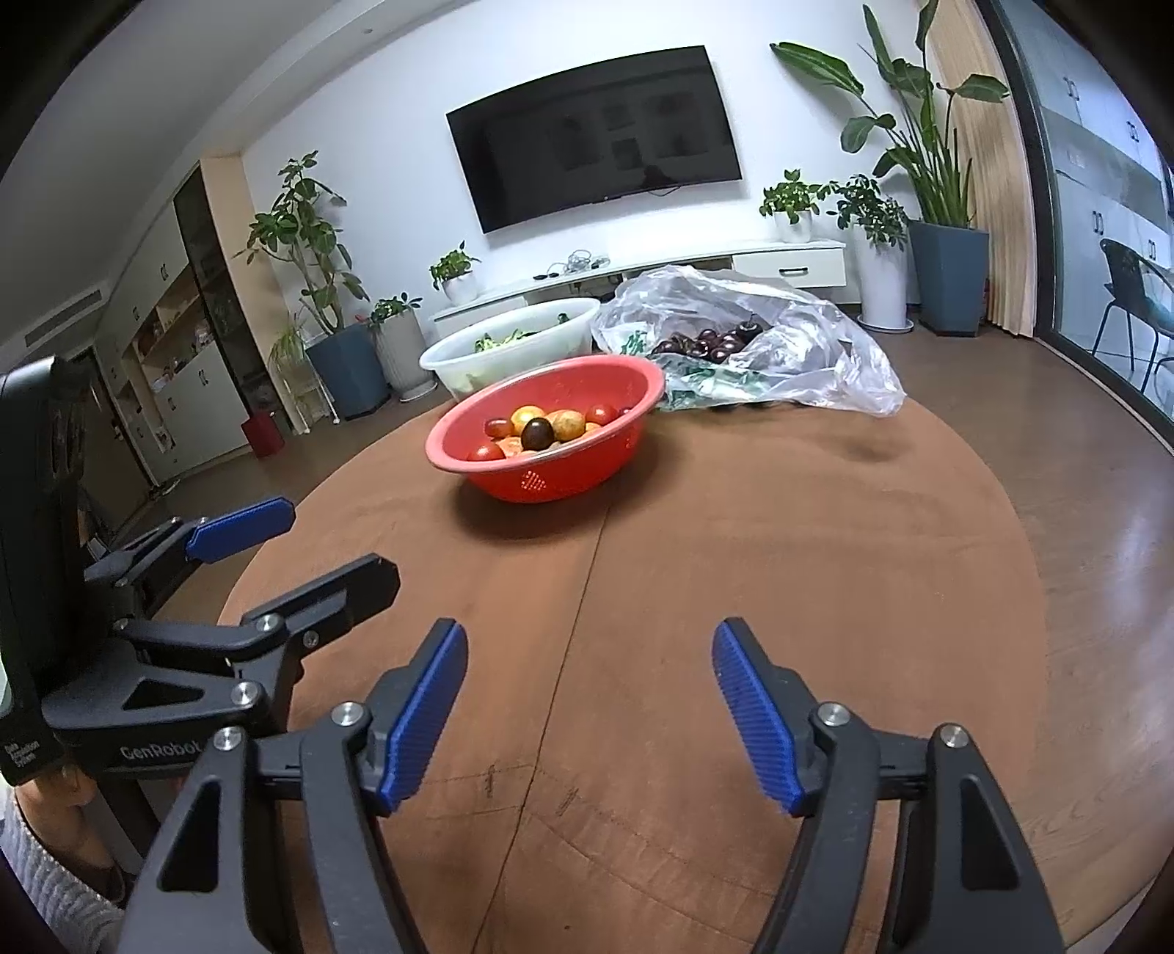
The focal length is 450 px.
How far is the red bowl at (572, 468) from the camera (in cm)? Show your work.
Physical span ≈ 15.5 cm
Edge pixels: (442, 469), (659, 397)
Span in pixels = √((659 − 442)² + (469 − 397)²) = 229 px
Distance from the camera = focal length × physical span ÷ span in pixels = 450 × 15.5 ÷ 229 = 30.5 cm
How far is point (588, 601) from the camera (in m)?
0.25
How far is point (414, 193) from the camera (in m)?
1.91
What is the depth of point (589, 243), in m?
2.06
